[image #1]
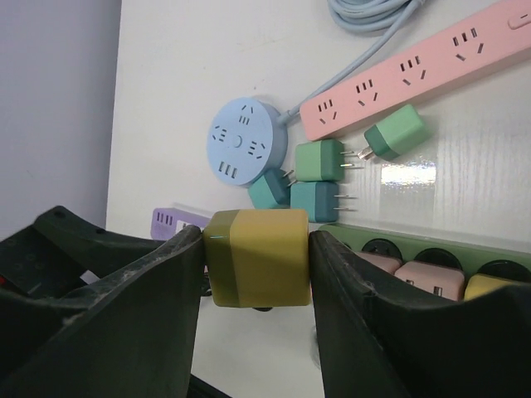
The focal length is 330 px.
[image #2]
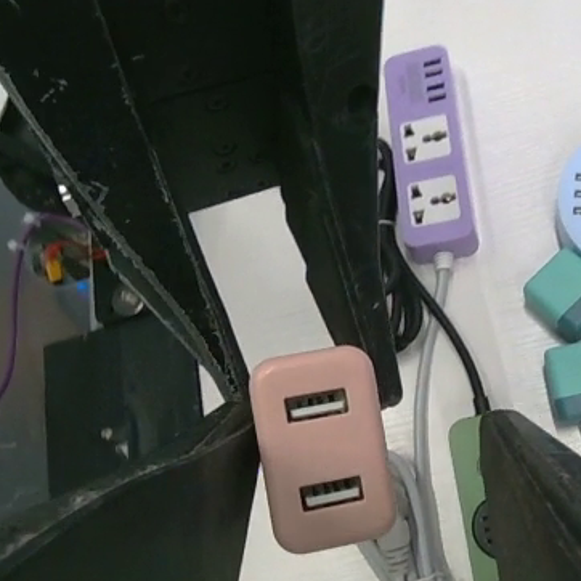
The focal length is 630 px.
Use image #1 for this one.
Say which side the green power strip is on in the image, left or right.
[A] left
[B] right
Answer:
[B] right
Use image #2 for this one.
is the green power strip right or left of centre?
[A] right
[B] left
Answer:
[A] right
